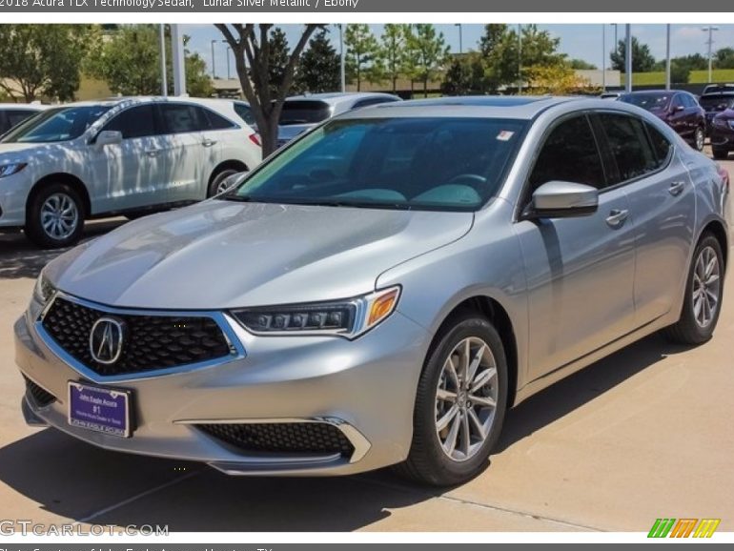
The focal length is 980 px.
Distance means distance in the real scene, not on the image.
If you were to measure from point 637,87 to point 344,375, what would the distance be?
247 feet

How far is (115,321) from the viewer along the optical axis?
3834 millimetres

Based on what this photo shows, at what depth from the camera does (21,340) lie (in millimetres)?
4383

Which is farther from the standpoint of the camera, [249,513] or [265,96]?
[265,96]

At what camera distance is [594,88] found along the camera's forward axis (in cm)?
5167

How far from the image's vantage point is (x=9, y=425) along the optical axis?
5.15m

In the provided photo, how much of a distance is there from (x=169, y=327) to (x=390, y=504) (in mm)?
1188

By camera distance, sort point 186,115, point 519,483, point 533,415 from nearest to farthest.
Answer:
point 519,483
point 533,415
point 186,115

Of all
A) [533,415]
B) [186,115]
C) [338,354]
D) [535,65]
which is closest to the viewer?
[338,354]

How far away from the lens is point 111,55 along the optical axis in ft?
176

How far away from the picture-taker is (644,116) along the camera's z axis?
609cm

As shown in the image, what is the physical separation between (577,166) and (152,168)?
758 centimetres

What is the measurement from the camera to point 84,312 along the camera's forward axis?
401cm

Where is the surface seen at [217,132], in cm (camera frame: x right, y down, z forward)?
(-190, -183, 1251)

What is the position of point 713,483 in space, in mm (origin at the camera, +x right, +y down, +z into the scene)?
(1511, 908, 4275)

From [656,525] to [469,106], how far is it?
100 inches

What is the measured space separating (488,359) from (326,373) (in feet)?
3.25

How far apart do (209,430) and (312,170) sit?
2026mm

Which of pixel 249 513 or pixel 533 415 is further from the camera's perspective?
pixel 533 415

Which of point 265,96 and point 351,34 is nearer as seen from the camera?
point 265,96

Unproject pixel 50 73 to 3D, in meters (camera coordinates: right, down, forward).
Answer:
(-12.65, -8.07, 39.24)

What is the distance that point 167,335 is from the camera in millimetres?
3760

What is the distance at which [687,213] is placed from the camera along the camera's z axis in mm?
5997
